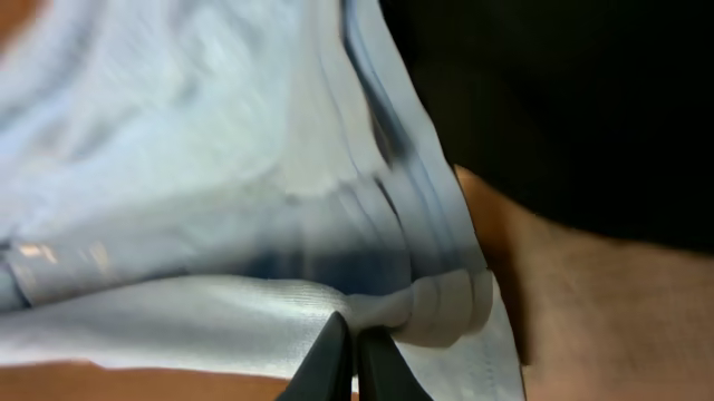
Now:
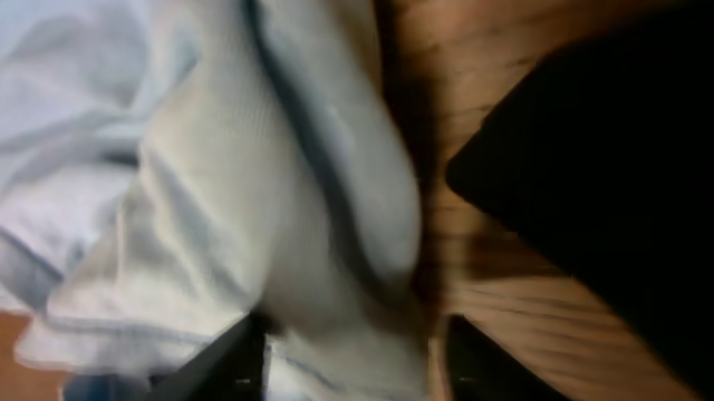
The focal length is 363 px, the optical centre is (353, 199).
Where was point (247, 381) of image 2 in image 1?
on the gripper
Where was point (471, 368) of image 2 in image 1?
on the gripper
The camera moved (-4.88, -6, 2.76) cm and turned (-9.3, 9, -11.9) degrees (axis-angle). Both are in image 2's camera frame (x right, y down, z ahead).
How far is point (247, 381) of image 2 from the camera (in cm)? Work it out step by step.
Same point in image 1: it moves with the camera, so can't triangulate
Depth by eye ≈ 8.0 cm
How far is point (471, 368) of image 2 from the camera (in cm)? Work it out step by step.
Same point in image 1: it moves with the camera, so can't triangulate
Depth by eye ≈ 7.2 cm
